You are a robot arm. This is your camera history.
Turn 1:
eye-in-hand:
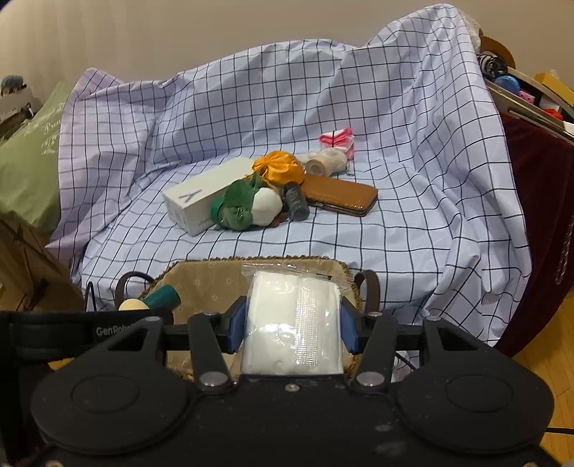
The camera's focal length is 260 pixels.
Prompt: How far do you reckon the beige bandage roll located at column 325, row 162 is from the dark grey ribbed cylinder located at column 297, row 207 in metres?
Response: 0.148m

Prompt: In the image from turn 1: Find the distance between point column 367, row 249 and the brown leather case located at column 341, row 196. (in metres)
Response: 0.110m

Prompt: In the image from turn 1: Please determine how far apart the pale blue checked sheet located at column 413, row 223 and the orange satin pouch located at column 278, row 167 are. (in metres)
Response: 0.230m

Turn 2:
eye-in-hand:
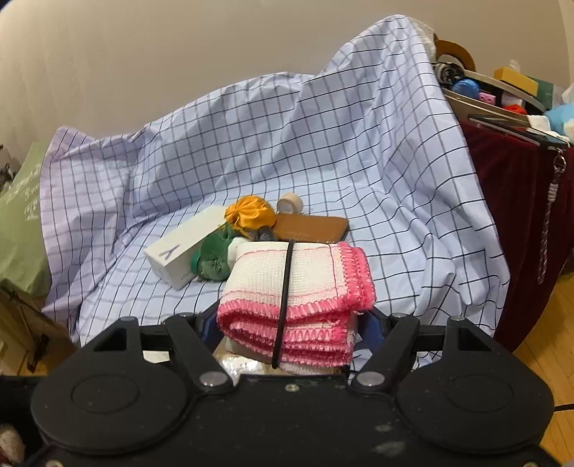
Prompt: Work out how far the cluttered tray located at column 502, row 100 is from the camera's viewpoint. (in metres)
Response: 0.346m

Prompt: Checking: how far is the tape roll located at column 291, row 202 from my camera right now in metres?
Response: 0.506m

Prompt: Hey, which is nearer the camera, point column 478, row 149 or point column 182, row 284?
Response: point column 478, row 149

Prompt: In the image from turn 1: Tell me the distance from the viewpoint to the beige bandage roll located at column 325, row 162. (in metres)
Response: 0.484m

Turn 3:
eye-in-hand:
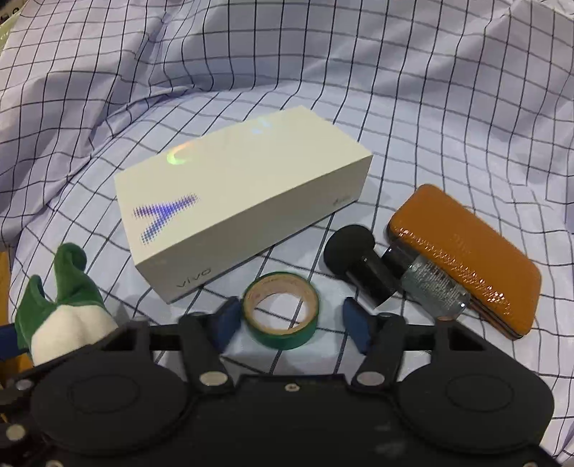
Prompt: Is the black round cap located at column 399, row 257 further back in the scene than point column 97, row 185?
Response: no

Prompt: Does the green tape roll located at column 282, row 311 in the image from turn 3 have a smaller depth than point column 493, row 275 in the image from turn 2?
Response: yes

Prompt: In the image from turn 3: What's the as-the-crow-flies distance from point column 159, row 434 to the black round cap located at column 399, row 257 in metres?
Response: 0.167m

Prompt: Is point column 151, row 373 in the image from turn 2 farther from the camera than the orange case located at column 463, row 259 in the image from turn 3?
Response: no

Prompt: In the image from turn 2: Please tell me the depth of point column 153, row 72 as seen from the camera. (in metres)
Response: 0.531m

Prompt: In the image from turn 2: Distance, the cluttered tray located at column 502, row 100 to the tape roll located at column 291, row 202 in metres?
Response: 0.480m

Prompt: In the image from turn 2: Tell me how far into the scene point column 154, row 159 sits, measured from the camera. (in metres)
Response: 0.588m

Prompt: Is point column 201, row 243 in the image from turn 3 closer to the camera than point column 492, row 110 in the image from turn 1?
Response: yes

